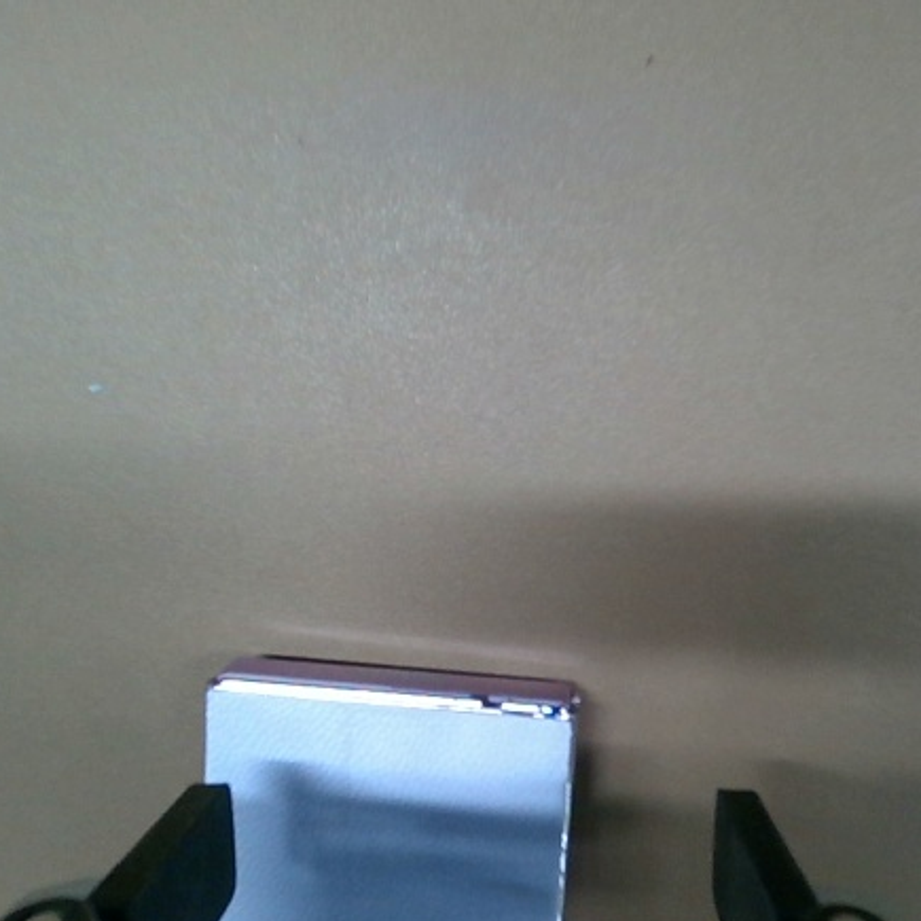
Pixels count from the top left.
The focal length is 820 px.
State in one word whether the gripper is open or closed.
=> Open
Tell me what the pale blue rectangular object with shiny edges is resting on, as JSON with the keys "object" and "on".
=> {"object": "pale blue rectangular object", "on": "plain brownish surface"}
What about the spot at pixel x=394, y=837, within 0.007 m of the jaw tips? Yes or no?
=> no
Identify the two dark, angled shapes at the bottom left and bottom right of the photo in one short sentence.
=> They are the fingers of the gripper.
